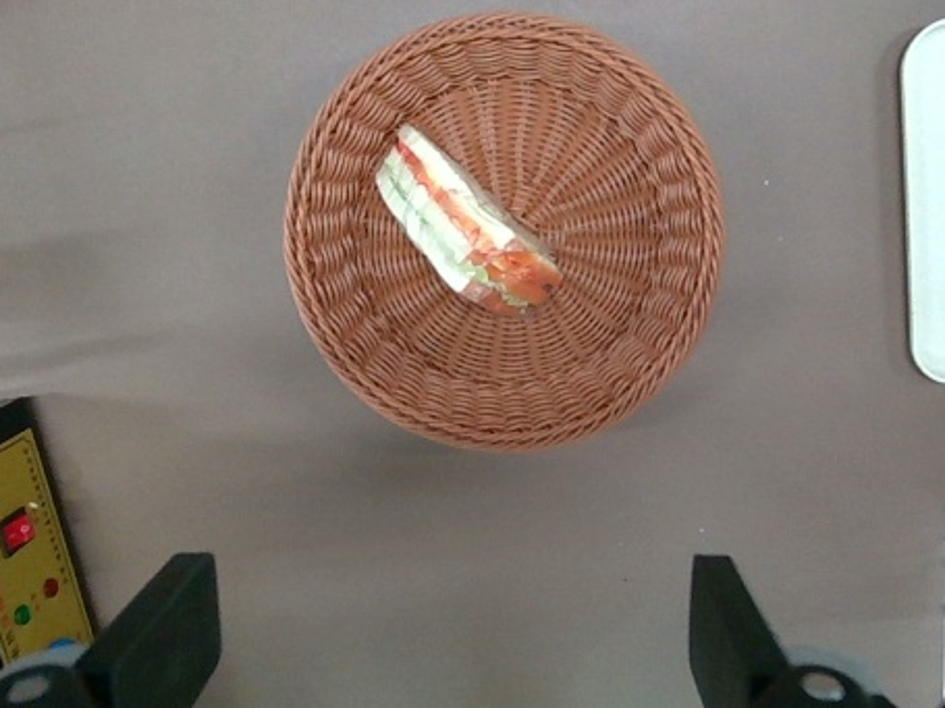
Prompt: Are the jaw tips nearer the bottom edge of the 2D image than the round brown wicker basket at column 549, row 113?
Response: Yes.

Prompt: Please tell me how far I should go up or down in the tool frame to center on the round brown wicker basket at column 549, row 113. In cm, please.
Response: Up 12.1 cm.

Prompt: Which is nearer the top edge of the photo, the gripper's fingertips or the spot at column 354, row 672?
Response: The gripper's fingertips.

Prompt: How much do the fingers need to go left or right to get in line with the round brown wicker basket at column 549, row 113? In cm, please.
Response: Right 3.5 cm.

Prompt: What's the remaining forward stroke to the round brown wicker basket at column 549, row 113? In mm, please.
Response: 427 mm.

